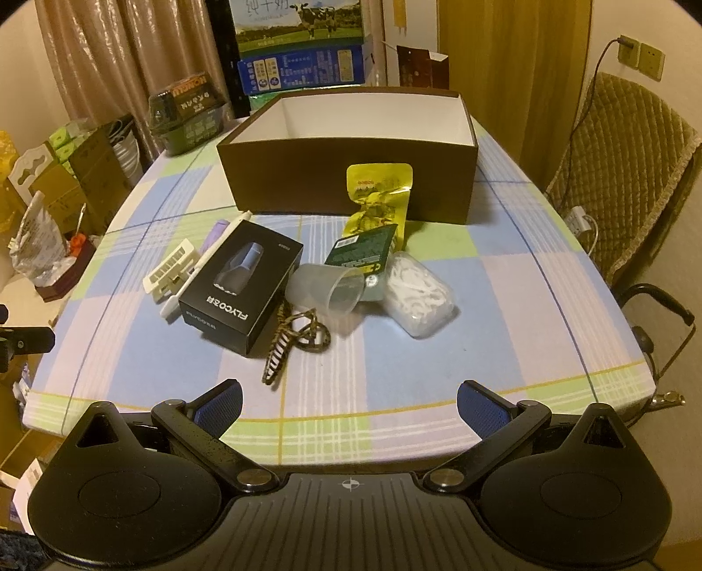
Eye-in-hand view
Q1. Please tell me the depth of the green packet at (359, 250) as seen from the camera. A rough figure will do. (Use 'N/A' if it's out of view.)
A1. 37 centimeters

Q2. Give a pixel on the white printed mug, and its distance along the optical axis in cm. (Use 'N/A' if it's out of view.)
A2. N/A

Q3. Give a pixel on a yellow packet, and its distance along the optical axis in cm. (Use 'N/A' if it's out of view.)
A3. (378, 197), 38 centimeters

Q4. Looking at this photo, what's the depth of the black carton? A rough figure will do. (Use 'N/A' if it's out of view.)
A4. 31 centimeters

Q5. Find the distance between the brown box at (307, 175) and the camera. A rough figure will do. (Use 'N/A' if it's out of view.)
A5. 41 centimeters

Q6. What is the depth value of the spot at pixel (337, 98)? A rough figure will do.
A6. 53 centimeters

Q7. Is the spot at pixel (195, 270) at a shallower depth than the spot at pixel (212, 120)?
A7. yes

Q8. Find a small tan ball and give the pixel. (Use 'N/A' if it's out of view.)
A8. N/A

